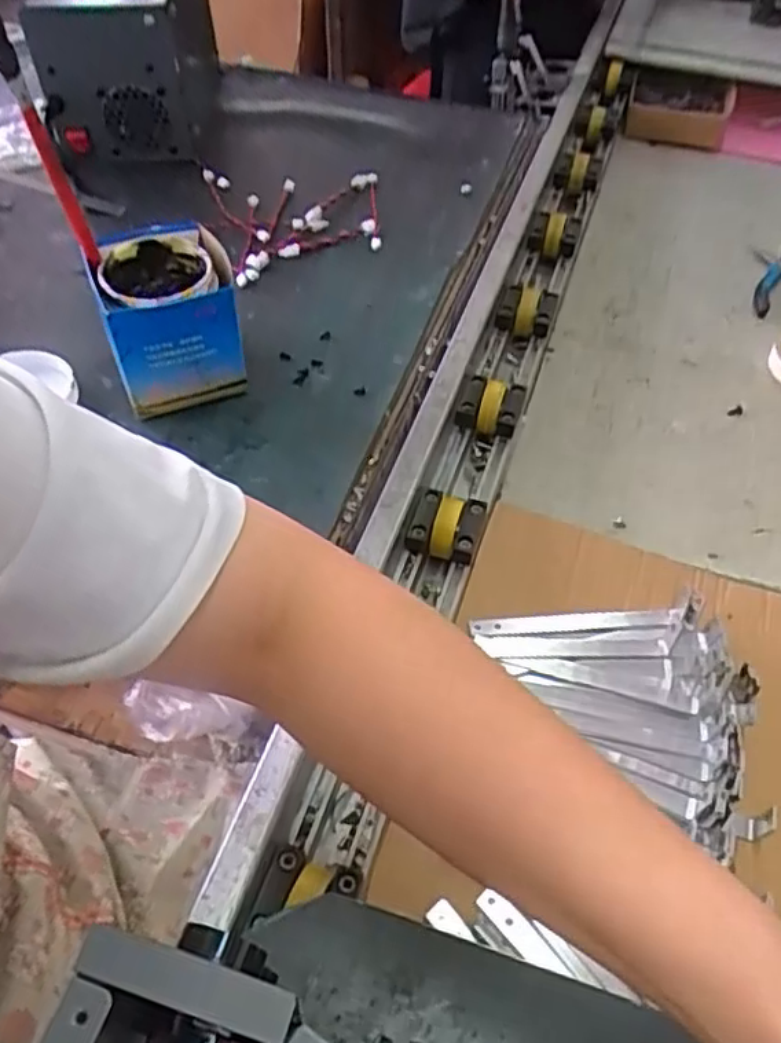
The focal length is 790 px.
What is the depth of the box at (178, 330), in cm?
59.9
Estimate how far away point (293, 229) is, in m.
0.765
